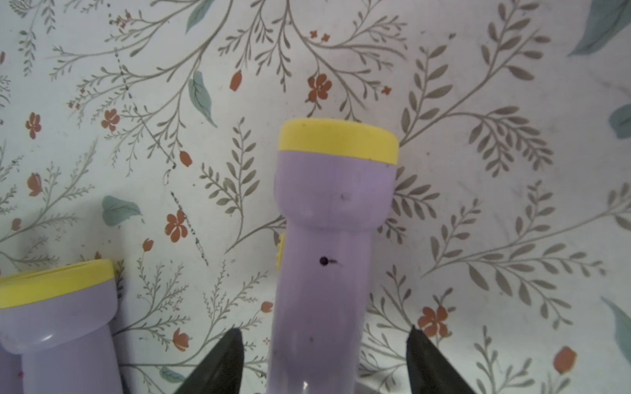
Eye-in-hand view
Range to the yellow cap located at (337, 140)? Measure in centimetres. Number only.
8.3
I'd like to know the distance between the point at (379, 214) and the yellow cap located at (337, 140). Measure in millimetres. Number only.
30
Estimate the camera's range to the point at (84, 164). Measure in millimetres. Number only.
181
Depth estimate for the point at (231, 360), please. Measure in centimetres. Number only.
8.7
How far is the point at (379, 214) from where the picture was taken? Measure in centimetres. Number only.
9.4
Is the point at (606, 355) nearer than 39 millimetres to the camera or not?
no
